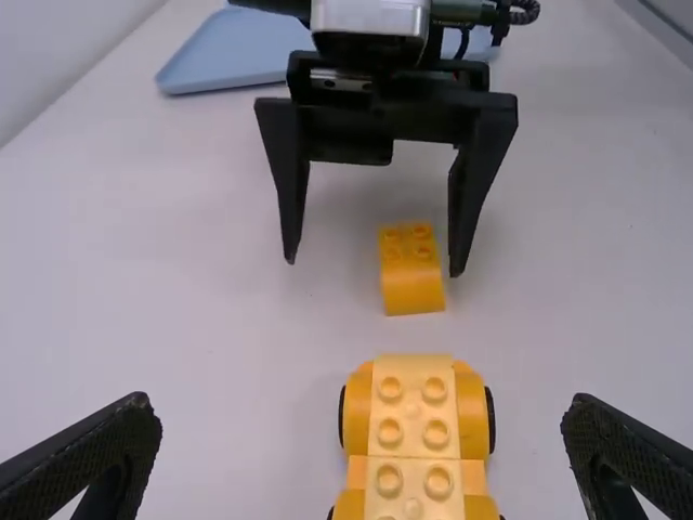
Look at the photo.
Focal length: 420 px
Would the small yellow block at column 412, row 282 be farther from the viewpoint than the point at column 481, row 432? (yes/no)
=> Yes.
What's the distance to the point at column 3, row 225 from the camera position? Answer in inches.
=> Approx. 13.2 in.
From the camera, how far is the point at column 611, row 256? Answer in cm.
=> Approx. 24.0 cm.
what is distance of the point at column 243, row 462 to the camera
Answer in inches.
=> Approx. 7.3 in.
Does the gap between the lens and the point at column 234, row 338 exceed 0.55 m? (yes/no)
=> No.
